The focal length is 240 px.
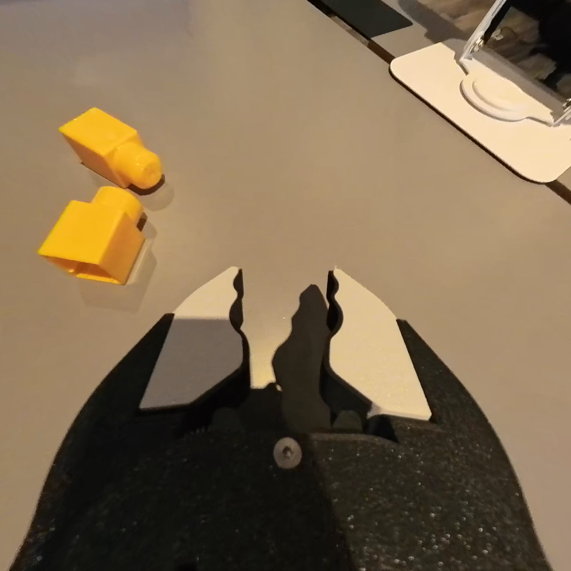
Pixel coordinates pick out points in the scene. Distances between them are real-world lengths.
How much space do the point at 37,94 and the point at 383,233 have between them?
12.93 inches

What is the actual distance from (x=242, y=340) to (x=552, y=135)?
0.415 meters

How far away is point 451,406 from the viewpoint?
61 millimetres

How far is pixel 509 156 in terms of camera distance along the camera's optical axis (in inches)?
9.79

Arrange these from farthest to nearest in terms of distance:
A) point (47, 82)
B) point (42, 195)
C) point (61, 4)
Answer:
point (61, 4) → point (47, 82) → point (42, 195)

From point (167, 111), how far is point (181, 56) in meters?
0.090

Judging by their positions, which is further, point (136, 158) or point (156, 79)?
point (156, 79)

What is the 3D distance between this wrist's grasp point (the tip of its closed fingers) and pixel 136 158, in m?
0.129

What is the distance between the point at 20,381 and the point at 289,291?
0.161 m

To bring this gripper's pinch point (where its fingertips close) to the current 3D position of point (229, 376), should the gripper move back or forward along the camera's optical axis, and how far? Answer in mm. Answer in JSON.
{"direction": "back", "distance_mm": 75}

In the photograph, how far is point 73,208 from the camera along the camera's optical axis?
5.52 inches

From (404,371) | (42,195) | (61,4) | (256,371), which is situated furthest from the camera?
(61,4)

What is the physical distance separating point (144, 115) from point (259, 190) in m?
0.132

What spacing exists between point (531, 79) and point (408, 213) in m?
0.319

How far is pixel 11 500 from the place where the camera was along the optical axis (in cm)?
11.3

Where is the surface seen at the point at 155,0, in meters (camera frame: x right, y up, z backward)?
(-0.159, 0.349, -0.293)

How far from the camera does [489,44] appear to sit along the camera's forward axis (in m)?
2.095

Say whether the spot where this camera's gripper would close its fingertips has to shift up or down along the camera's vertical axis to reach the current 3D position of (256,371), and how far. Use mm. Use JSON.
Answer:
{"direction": "down", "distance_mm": 63}

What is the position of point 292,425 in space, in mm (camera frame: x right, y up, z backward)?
(4, -81, -139)

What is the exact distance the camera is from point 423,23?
0.350 metres

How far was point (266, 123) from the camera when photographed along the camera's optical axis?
233 millimetres

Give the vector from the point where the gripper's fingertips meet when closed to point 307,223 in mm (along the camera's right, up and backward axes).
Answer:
(18, 40, -51)

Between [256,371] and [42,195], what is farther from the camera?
[42,195]

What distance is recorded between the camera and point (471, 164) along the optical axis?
0.797ft

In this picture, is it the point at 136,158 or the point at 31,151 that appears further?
the point at 31,151

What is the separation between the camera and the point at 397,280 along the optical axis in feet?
0.601

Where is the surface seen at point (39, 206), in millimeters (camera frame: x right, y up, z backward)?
(-177, 57, -173)
